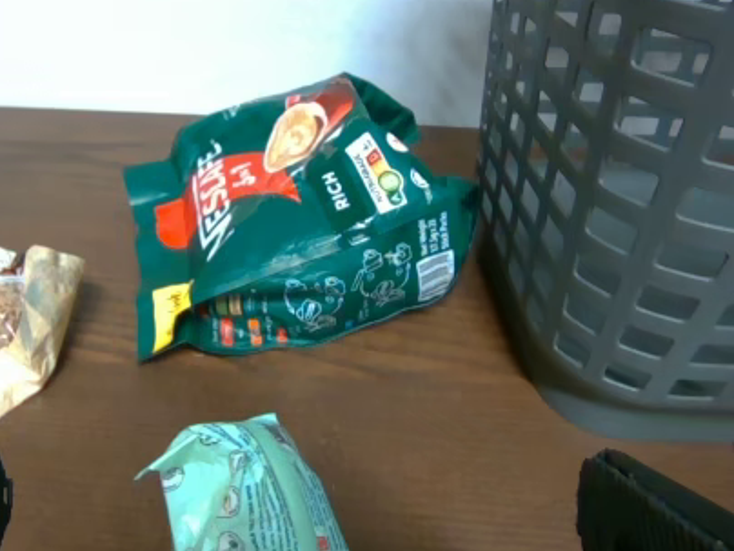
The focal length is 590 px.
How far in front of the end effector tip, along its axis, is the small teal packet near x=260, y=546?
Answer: 6.9 centimeters
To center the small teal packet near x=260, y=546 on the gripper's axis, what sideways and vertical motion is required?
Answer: 1.0 centimeters left, then 10.1 centimeters down
